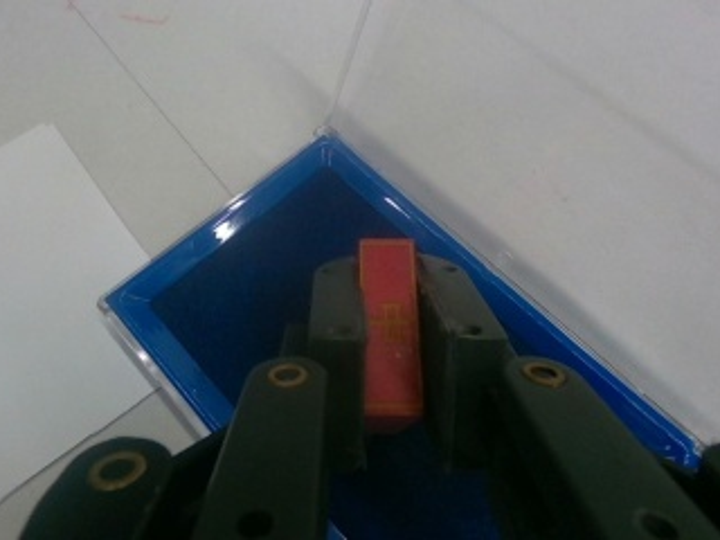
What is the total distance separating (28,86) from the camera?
178 mm

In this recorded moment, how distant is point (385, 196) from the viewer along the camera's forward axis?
0.14 meters

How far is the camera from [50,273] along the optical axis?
5.82 inches

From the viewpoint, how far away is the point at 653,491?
5.0 centimetres

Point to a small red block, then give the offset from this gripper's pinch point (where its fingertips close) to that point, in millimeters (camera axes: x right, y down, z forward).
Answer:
(390, 338), offset (1, 6, -22)

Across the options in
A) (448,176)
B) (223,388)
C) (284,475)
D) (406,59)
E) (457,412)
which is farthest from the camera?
(406,59)

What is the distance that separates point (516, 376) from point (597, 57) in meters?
0.17

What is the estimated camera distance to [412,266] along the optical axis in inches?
3.82

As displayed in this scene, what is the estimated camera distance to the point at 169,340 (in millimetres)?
125

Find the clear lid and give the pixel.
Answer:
[586,147]

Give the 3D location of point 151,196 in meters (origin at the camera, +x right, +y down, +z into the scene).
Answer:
(-0.070, -0.024, 0.161)

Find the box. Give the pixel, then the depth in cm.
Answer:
[237,280], 13.3 cm

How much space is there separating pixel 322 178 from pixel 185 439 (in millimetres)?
84

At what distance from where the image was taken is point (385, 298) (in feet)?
0.31

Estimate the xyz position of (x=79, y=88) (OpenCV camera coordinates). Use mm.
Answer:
(-105, -68, 178)

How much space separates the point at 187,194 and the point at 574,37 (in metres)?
0.16

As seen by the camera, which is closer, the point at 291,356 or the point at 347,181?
the point at 291,356

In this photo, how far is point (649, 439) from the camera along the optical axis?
121 millimetres

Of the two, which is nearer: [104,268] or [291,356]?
[291,356]

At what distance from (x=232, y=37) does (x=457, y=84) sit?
0.09 meters
